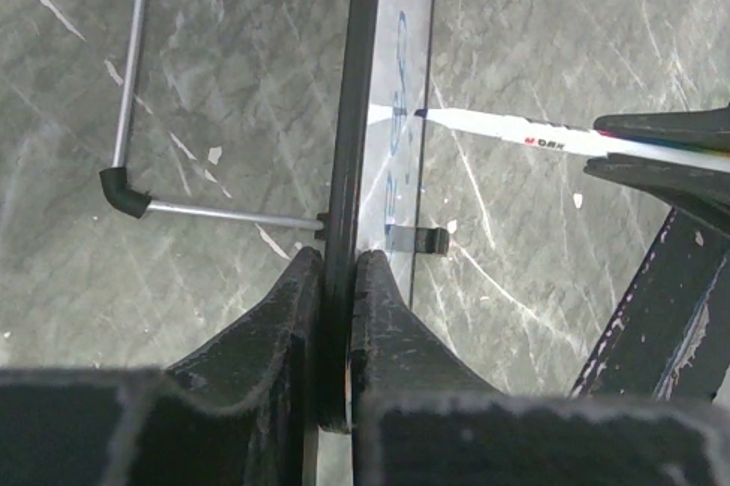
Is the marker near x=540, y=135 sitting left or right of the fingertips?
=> right
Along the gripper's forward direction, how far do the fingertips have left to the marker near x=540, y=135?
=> approximately 8.4 centimeters
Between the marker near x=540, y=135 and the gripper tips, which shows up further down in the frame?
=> the gripper tips
